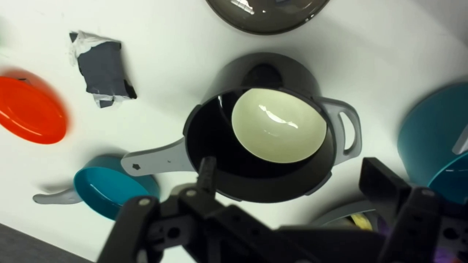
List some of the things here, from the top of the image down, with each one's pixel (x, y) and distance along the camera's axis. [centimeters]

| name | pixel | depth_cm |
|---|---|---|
| dark gray tape piece | [101, 68] | 26.8 |
| red plate | [26, 111] | 32.6 |
| black pot | [208, 131] | 24.6 |
| teal saucepan | [432, 142] | 19.8 |
| teal saucepan | [102, 183] | 38.5 |

